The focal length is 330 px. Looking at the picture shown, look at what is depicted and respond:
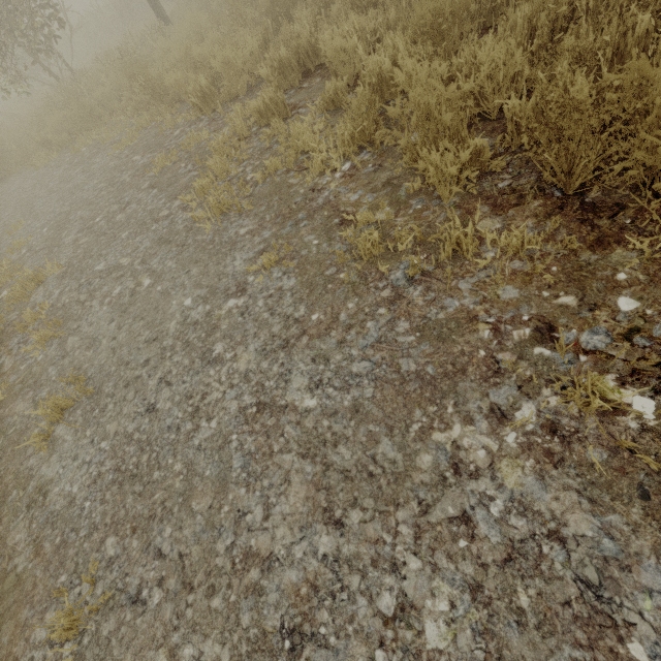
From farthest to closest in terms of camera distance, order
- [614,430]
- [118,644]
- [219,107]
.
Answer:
[219,107] → [118,644] → [614,430]

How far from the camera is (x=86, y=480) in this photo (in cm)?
204

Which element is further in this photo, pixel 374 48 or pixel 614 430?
pixel 374 48

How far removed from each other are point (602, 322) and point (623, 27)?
1913mm

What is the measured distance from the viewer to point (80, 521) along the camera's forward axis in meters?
1.90

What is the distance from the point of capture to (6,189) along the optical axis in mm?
8219

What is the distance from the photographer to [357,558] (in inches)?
51.5

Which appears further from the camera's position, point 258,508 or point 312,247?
point 312,247

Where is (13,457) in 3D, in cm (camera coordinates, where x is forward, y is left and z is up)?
(243, 232, -93)

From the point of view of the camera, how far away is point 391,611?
118 centimetres

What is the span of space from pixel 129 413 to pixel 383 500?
5.90 ft

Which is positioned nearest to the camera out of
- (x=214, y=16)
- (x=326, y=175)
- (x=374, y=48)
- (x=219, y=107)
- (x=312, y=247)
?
(x=312, y=247)

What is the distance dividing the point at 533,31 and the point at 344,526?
362 cm

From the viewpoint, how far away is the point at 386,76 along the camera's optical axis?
317cm

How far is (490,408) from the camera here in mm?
1431

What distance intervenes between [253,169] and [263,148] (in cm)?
43

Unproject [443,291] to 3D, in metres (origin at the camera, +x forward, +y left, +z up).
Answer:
(1.85, -0.63, 0.22)

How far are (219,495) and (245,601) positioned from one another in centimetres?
47

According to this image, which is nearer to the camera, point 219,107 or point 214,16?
point 219,107

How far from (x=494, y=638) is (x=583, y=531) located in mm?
454

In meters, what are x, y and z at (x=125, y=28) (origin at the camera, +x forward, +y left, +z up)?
(16.09, 9.98, 14.71)

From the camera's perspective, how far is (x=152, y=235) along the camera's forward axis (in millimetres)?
3639

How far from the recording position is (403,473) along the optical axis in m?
1.42
